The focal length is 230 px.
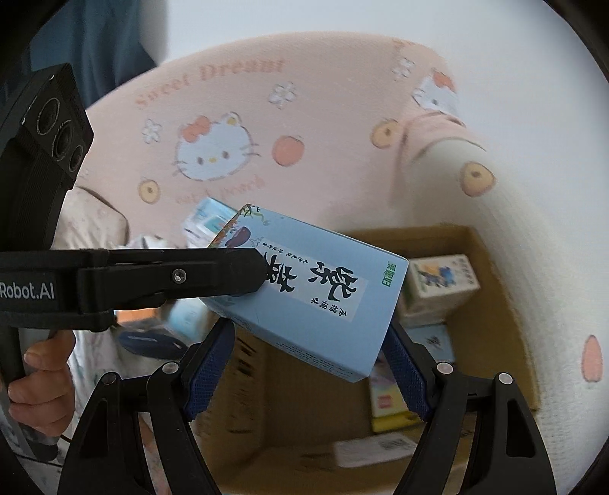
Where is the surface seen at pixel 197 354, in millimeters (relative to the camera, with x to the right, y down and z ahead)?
(-41, 38, 77)

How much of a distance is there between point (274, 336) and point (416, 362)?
0.06 meters

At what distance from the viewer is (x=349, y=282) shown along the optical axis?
0.333ft

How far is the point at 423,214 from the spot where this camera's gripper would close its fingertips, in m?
0.24

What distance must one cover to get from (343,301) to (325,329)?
0.048 feet

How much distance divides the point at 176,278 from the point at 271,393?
0.29 meters

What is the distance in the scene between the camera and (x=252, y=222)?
0.405ft

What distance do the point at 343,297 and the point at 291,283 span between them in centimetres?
2.3

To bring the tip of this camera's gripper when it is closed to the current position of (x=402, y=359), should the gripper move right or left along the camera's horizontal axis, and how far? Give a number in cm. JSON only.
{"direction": "right", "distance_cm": 3.8}

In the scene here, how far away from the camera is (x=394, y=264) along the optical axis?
10.4cm

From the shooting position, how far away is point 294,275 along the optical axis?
0.10 metres

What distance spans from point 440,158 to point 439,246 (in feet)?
0.36

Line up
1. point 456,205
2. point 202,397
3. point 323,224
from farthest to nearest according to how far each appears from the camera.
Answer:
1. point 323,224
2. point 456,205
3. point 202,397

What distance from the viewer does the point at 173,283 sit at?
0.07 m

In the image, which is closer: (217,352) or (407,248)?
(217,352)

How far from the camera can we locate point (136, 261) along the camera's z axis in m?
0.07

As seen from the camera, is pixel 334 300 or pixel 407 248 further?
pixel 407 248

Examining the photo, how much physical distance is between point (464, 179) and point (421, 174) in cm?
6.2

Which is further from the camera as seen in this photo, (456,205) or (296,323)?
(456,205)

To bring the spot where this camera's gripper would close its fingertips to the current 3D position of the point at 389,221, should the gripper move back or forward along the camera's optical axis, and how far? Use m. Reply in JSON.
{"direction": "forward", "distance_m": 0.202}

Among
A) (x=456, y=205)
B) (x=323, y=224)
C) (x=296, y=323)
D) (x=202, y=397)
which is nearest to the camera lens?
(x=202, y=397)

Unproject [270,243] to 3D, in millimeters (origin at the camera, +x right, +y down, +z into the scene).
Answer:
(-17, -5, 115)

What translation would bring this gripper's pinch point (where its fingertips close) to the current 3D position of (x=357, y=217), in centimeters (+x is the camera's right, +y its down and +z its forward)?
(8.7, -9.8, 24.6)

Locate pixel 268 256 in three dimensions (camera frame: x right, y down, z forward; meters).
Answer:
(-0.017, 0.001, 0.112)

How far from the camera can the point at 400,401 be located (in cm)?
25.3

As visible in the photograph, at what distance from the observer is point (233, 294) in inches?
3.60

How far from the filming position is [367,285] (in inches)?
3.95
